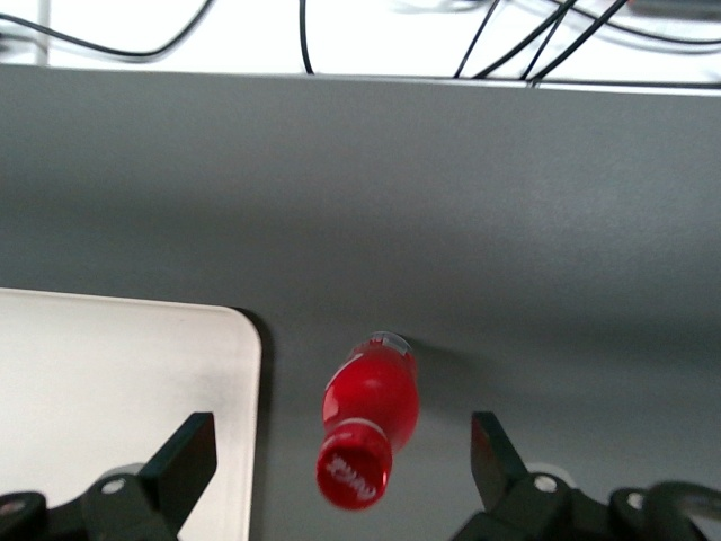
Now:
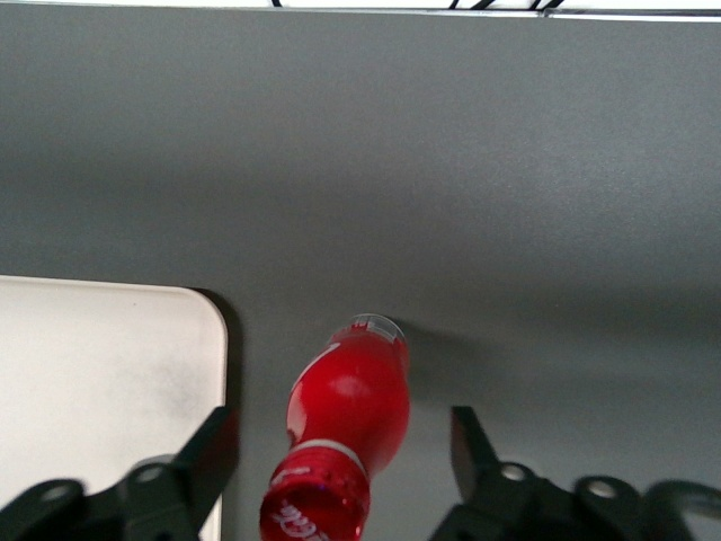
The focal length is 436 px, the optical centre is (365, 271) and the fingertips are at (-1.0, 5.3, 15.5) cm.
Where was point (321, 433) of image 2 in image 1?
[356, 413]
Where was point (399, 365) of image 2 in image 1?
[410, 373]
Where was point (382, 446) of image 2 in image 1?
[399, 431]
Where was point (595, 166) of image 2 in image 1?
[575, 209]
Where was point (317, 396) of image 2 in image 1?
[348, 390]
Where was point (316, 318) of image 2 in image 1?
[337, 335]
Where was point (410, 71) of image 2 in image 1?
[420, 129]
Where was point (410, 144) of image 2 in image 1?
[420, 189]
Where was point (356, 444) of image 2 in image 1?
[381, 423]
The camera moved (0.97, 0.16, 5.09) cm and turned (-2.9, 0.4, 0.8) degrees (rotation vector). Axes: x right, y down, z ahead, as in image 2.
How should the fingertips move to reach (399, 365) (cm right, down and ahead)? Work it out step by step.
Same point in image 1: (410, 373)
Lens distortion: small
With the camera's turn undone = (410, 373) rotated by (2.9, -0.4, -0.8) degrees = (408, 349)
Parallax in y = 349 - 365 = -16 px
Pixels from centre = 349 - 271 = 78 px
Depth = (focal length * move down - pixels from centre * move ahead) / parallax = (436 * 0.16 - 78 * 5.09) / (-16) = (69.76 - 397.02) / (-16) = -327.26 / (-16) = 20.5 cm
Right of the camera = (x - centre x) * depth / focal length = (399 - 365) * 20.5 / 436 = 1.6 cm
Down from the camera = (y - centre y) * depth / focal length = (365 - 271) * 20.5 / 436 = 4.4 cm
From the fingertips = (right, down, depth) - fingertips = (1.6, 4.4, 20.5) - (-1.0, 5.3, 15.5) = (2.6, -0.9, 5.0) cm
Would closing now pinch that exact spot? no
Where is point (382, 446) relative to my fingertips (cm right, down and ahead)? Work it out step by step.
Same point in image 1: (399, 431)
Lens distortion: small
With the camera's turn undone = (399, 431) rotated by (2.9, -0.4, -0.8) degrees = (397, 406)
Parallax in y = 406 - 446 = -40 px
Pixels from centre = 406 - 271 = 135 px
Depth = (focal length * move down - pixels from centre * move ahead) / parallax = (436 * 0.16 - 135 * 5.09) / (-40) = (69.76 - 687.15) / (-40) = -617.39 / (-40) = 15.4 cm
Right of the camera = (x - centre x) * depth / focal length = (382 - 365) * 15.4 / 436 = 0.6 cm
Down from the camera = (y - centre y) * depth / focal length = (446 - 271) * 15.4 / 436 = 6.2 cm
From the fingertips = (right, down, depth) - fingertips = (0.6, 6.2, 15.4) - (-1.0, 5.3, 15.5) = (1.6, 0.9, -0.1) cm
Would closing now pinch that exact spot? yes
